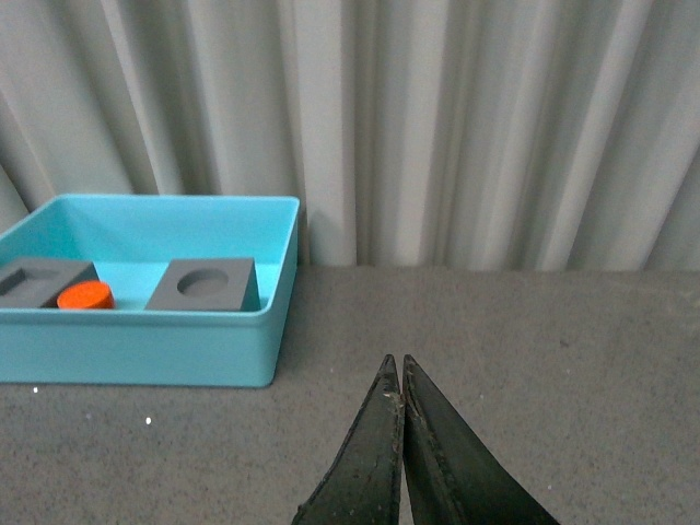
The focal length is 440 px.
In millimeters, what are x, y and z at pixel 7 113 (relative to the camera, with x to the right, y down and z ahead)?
(-411, -185, 516)

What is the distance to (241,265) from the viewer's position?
1.533 feet

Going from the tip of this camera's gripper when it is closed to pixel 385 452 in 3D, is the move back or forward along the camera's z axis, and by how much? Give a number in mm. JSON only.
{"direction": "back", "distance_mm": 31}

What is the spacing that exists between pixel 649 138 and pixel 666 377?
0.289 m

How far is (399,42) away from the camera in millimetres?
489

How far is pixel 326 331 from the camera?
498 millimetres

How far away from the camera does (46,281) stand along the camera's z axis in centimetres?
45.8

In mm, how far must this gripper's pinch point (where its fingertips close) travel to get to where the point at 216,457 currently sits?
320

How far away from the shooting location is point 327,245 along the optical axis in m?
0.608

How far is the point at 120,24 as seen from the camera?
456 millimetres

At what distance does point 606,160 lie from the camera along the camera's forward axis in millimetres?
548

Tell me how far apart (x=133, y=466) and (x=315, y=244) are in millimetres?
349

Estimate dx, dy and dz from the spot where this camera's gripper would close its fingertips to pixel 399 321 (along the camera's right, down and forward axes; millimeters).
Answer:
(50, 40, 414)

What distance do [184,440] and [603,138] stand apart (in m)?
0.548

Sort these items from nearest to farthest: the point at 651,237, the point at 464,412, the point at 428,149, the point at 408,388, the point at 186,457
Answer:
the point at 408,388, the point at 186,457, the point at 464,412, the point at 428,149, the point at 651,237

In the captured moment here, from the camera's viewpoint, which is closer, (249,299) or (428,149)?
(249,299)

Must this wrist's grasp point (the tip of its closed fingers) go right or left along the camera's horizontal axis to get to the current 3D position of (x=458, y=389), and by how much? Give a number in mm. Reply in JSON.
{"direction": "right", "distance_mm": 98}

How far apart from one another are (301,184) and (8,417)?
1.348 ft

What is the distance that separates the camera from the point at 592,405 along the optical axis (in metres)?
0.414

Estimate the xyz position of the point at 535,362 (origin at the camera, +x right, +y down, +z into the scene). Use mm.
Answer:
(196, 101, 460)

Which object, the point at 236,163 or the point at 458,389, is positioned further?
the point at 236,163

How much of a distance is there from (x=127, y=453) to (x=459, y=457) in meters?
0.384

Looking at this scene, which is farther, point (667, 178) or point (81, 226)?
point (81, 226)

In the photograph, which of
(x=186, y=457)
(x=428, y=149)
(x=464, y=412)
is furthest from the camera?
(x=428, y=149)

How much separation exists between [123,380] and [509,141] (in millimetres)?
504

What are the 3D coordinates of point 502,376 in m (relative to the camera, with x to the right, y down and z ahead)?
(0.155, 0.111, 0.443)

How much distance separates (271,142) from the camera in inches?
21.95
